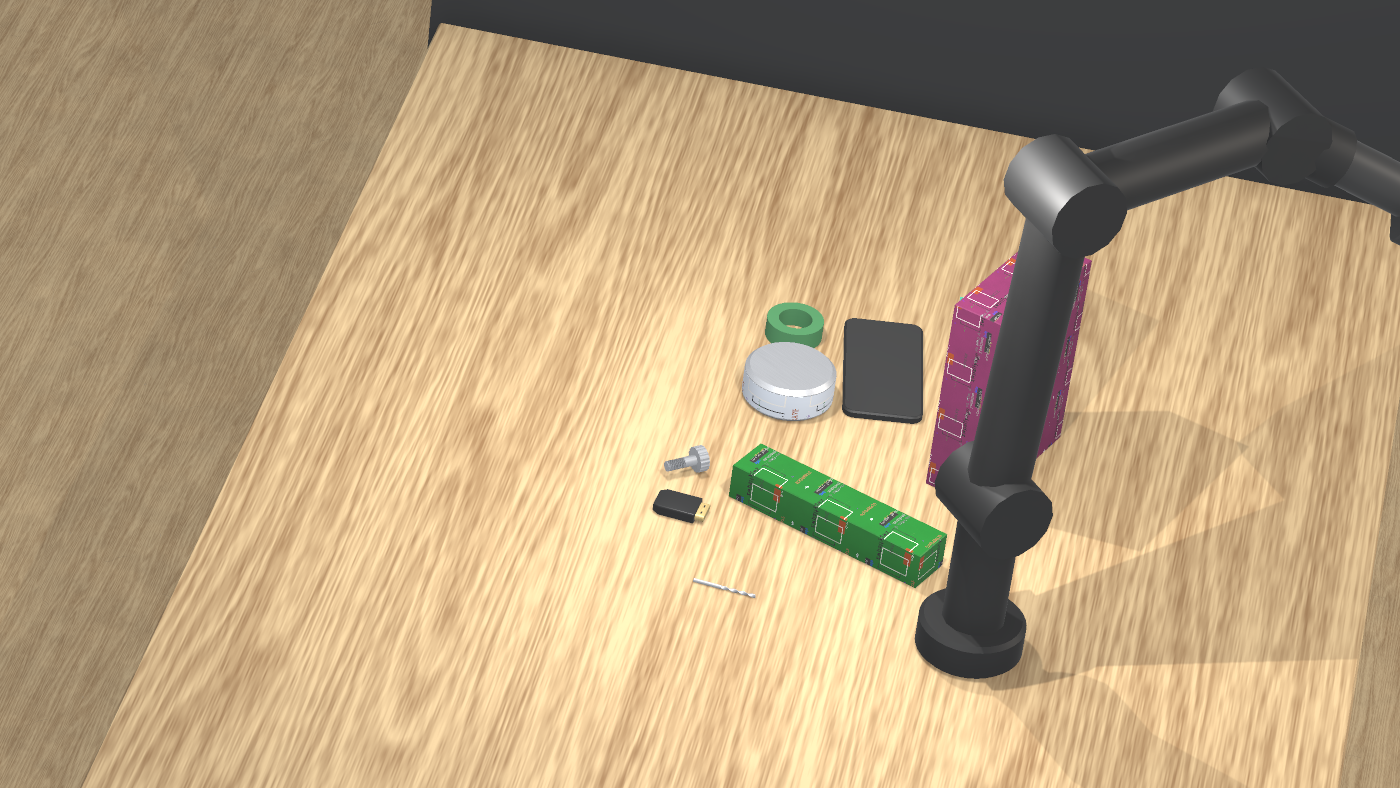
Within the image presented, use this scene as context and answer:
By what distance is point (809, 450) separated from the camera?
481.5cm

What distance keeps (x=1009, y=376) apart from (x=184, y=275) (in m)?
2.040

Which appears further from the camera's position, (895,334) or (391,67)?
(391,67)

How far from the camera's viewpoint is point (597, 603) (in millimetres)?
4595

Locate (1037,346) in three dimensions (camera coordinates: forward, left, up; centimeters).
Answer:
(438.8, -28.1, 4.0)

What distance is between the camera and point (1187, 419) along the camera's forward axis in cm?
492.0

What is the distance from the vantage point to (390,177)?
5.110 meters

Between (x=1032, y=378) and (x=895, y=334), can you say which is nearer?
(x=1032, y=378)

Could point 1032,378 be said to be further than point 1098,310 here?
No

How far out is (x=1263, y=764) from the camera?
451.1cm

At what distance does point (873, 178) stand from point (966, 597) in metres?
0.771

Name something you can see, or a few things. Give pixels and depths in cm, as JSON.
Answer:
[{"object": "can", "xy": [789, 381], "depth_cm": 484.0}]

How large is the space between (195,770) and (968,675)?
68.4 cm

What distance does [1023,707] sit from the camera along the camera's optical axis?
4.540 m

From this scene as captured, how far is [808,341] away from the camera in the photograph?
493.9 cm

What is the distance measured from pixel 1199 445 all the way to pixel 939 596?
1.334 ft

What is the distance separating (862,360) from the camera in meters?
4.927

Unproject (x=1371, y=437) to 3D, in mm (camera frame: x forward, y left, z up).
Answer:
(4928, -628, -41)
